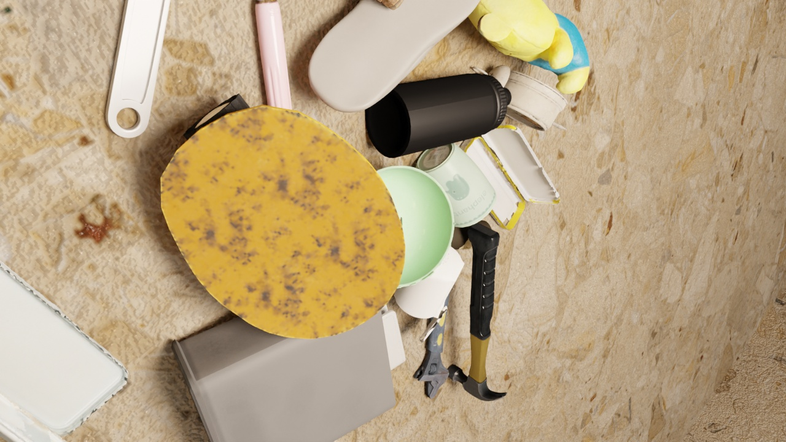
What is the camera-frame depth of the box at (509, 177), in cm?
88.9
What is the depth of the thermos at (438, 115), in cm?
73.1
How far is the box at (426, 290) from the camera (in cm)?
81.5
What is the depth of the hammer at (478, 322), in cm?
88.3
